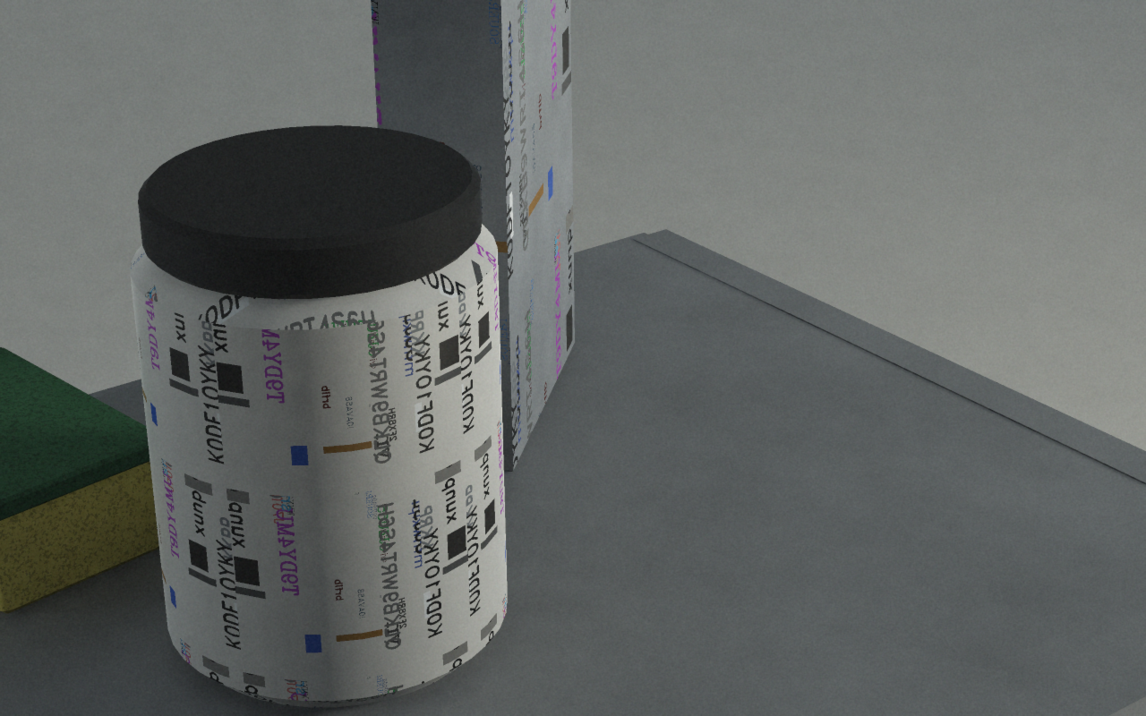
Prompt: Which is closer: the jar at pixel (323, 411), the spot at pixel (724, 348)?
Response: jar at pixel (323, 411)

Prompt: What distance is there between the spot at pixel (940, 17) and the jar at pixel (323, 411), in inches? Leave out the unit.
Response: 68.9

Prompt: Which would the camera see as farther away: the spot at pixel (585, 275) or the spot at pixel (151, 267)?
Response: spot at pixel (585, 275)

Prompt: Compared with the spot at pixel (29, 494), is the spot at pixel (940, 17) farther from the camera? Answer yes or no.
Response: Yes.

